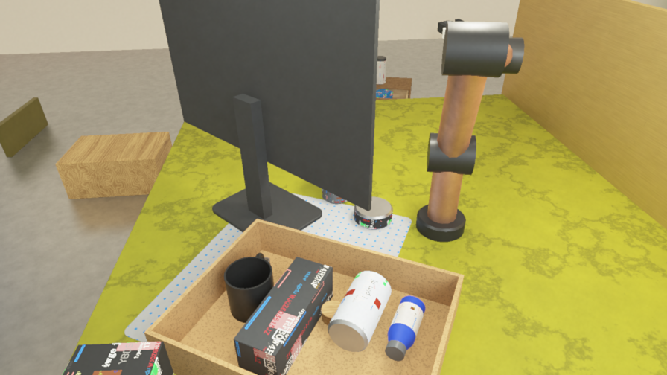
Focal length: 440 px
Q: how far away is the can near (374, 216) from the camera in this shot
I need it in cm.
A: About 93.3 cm
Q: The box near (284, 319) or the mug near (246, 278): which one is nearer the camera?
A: The box
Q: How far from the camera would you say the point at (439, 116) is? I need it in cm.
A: About 147.1 cm
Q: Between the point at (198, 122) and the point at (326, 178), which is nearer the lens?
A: The point at (326, 178)
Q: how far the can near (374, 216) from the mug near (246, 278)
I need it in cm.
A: About 30.4 cm
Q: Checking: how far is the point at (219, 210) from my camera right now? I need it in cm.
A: About 99.9 cm
